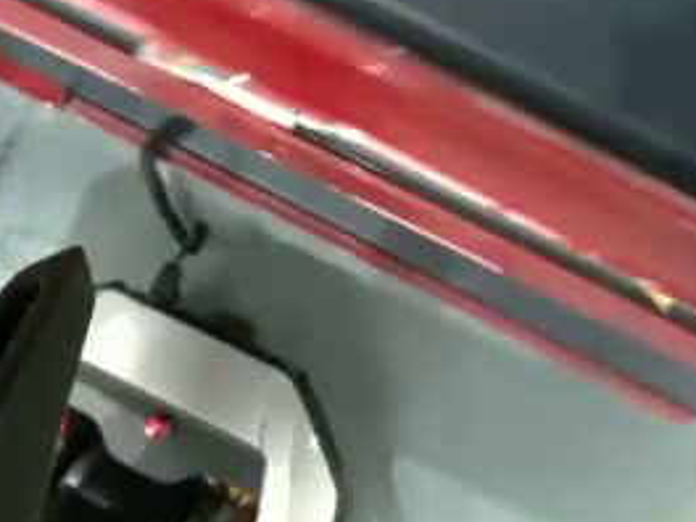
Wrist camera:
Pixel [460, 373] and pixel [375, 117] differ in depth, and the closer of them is pixel [375, 117].
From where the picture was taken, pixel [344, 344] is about 112.4 centimeters away.
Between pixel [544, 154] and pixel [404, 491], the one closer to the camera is pixel [544, 154].
